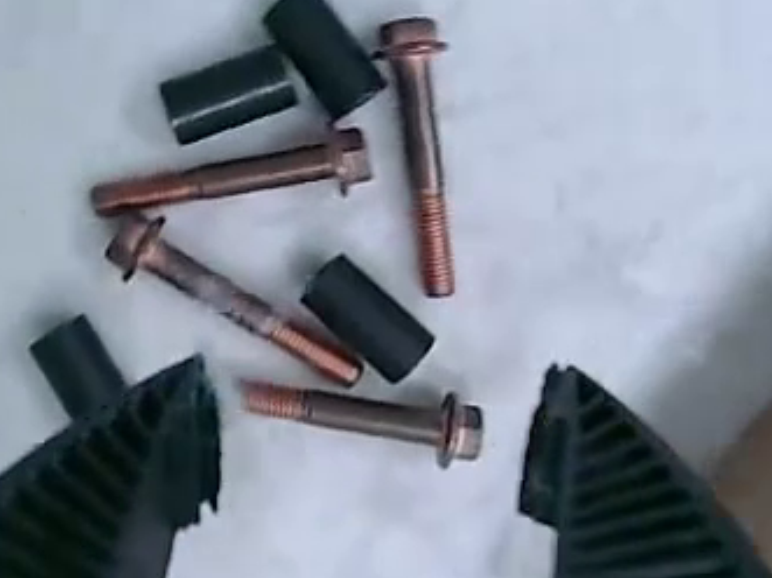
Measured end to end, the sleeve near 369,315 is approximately 0.035m.
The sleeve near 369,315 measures 0.018m across.
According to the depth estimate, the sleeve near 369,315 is 0.262m from the camera.
